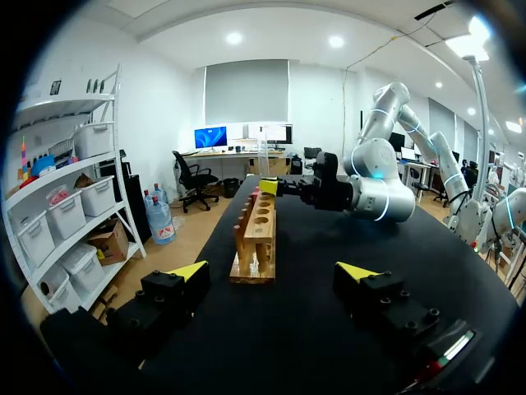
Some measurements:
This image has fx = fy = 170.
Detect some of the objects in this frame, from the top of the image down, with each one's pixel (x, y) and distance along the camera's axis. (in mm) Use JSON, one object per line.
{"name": "computer monitor", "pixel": [214, 136], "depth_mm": 2695}
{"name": "computer monitor", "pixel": [397, 140], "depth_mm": 2301}
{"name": "black office chair", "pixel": [309, 153], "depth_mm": 2415}
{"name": "black office chair", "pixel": [196, 181], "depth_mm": 2128}
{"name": "large water bottle", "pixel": [161, 194], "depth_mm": 1887}
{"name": "large water bottle", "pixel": [148, 202], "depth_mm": 1505}
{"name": "large water bottle", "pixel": [159, 214], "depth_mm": 1411}
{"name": "wooden test tube rack", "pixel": [255, 231], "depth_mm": 224}

